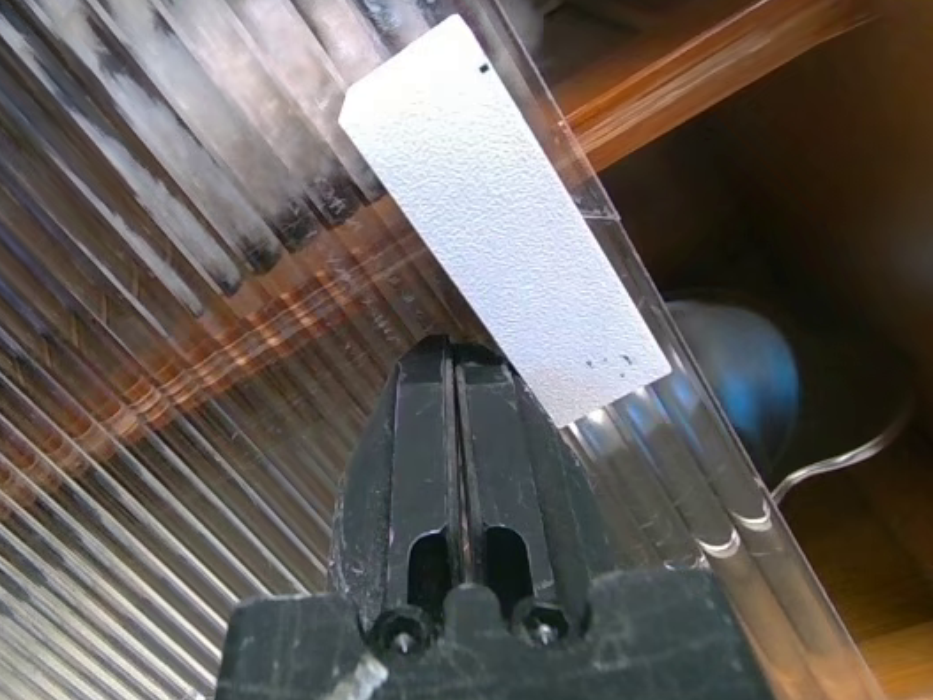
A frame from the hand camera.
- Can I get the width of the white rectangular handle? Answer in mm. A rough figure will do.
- About 19mm
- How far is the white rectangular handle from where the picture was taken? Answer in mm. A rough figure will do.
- About 93mm
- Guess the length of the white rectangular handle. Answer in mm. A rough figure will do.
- About 60mm
